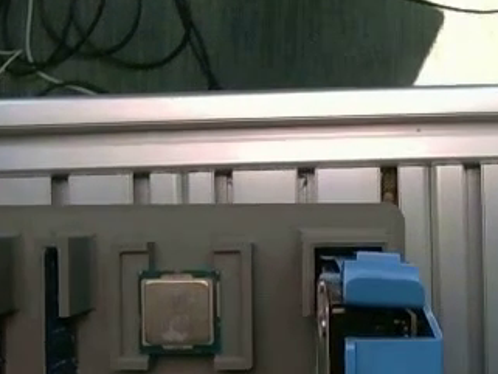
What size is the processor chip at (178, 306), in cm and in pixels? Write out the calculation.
Actual size ≈ 3.5 cm
Endpoints: (177, 273), (180, 350)
Size in pixels = √((180 − 177)² + (350 − 273)²) = 77 px
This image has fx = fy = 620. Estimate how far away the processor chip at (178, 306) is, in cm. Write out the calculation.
Distance = focal length × actual size ÷ size in pixels = 620 × 3.5 ÷ 77 = 28.2 cm
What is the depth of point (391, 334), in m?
0.127
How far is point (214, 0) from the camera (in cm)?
113.0
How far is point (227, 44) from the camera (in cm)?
113.0
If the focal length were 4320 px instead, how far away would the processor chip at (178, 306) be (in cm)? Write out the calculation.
Distance = focal length × actual size ÷ size in pixels = 4320 × 3.5 ÷ 77 = 196.4 cm
